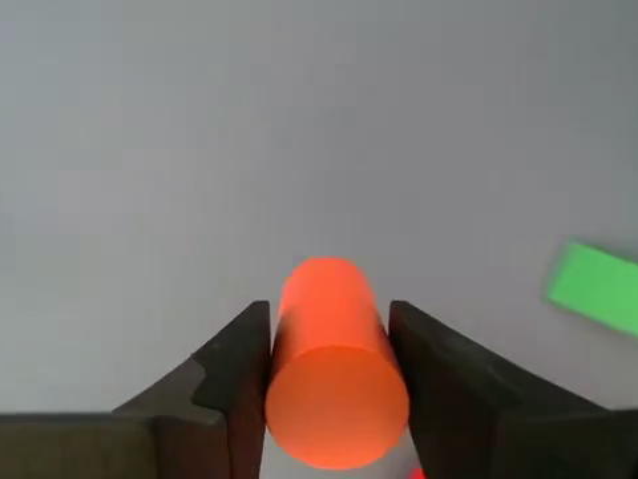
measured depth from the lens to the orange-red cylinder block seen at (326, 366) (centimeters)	7.6
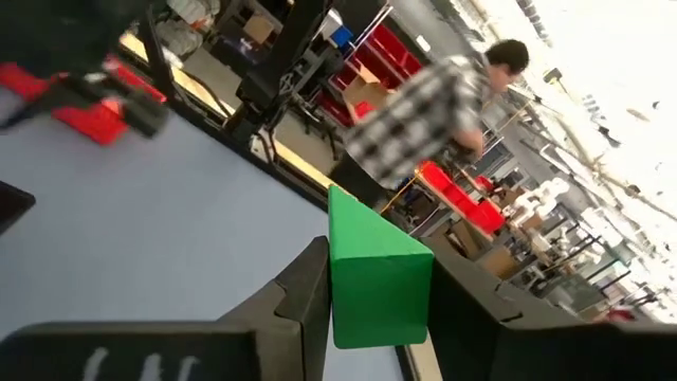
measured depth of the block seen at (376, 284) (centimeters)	9.0
